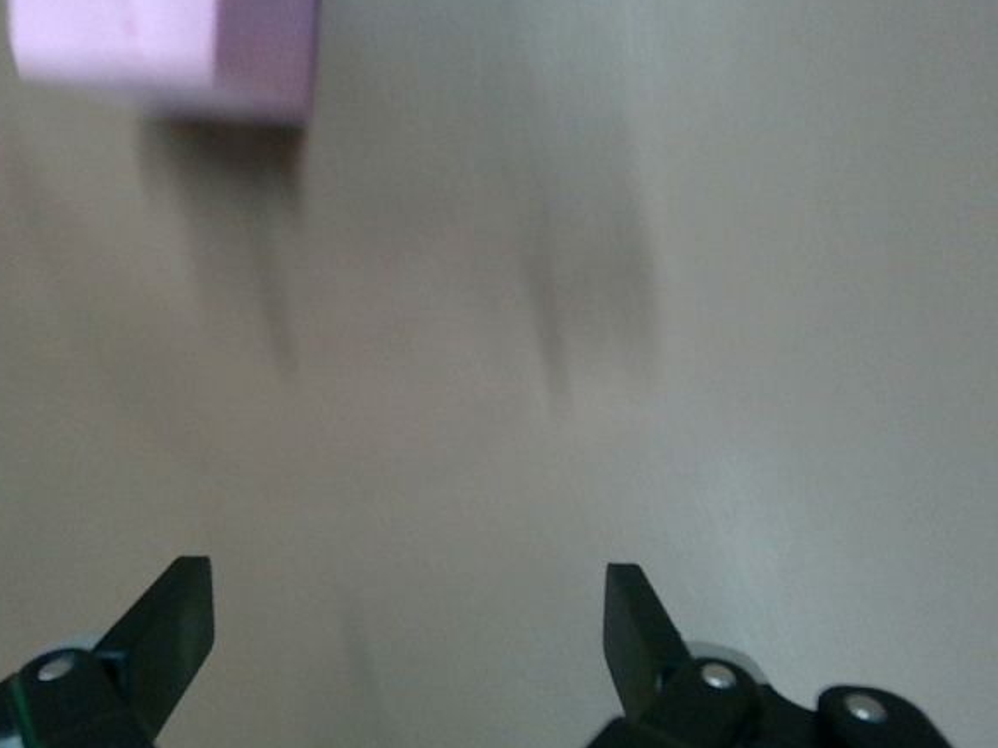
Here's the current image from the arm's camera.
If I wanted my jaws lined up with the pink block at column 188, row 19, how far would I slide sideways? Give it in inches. The side-to-side move that centers the gripper on the pink block at column 188, row 19 is 2.3 inches to the left.
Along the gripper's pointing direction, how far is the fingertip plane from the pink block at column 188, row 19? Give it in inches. Depth-wise, along the approach, the pink block at column 188, row 19 lies in front of the fingers by 0.9 inches.
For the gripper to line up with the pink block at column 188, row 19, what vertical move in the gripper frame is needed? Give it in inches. In the gripper frame, the vertical correction needed to align with the pink block at column 188, row 19 is 5.8 inches up.
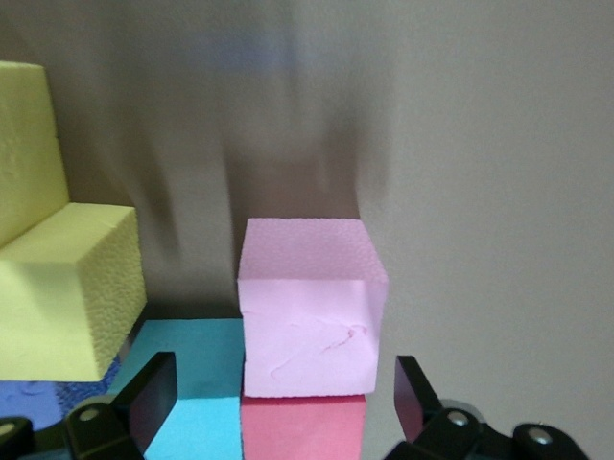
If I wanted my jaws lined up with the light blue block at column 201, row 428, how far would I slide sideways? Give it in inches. The side-to-side move that centers the gripper on the light blue block at column 201, row 428 is 1.6 inches to the left.
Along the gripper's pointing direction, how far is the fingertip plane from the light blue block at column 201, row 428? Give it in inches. Depth-wise, along the approach, the light blue block at column 201, row 428 lies in front of the fingers by 0.3 inches.
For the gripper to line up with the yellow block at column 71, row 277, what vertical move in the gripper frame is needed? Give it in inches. In the gripper frame, the vertical correction needed to align with the yellow block at column 71, row 277 is 1.9 inches up.
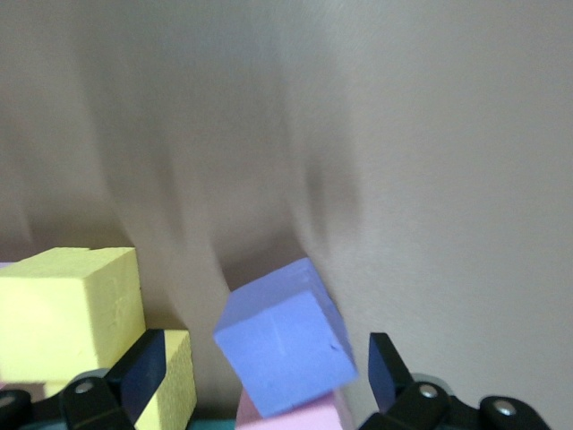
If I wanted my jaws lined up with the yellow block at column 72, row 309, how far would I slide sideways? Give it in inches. The side-to-side move that centers the gripper on the yellow block at column 72, row 309 is 4.1 inches to the left.
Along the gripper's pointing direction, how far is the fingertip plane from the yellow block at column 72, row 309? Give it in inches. Depth-wise, along the approach, the yellow block at column 72, row 309 lies in front of the fingers by 0.8 inches.
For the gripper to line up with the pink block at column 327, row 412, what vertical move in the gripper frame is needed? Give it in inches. In the gripper frame, the vertical correction needed to align with the pink block at column 327, row 412 is 1.3 inches down.
